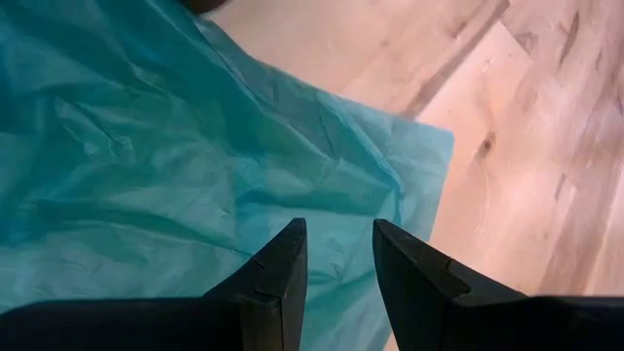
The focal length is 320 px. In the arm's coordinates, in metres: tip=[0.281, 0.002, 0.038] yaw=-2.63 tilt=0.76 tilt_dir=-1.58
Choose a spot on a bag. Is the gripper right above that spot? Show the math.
Bag: at (195, 167)
Spot straight below the gripper: (297, 244)
Offset right in the picture ≈ -0.048 m
Offset up in the picture ≈ 0.031 m
Picture right, in the arm's axes = (cos(yaw), sin(yaw)) = (cos(-2.63), sin(-2.63)) = (-0.872, -0.490)
Picture up, in the arm's axes = (-sin(yaw), cos(yaw)) = (0.490, -0.872)
Move = offset right × picture right + offset up × picture up = -0.048 × (-0.872, -0.490) + 0.031 × (0.490, -0.872) = (0.057, -0.004) m
New position = tip + move = (0.281, 0.002) + (0.057, -0.004) = (0.338, -0.002) m
Length of the move = √(0.057² + (-0.004)²) = 0.057 m
Lined up (within 0.02 m)? 0.057 ≥ 0.02, so no
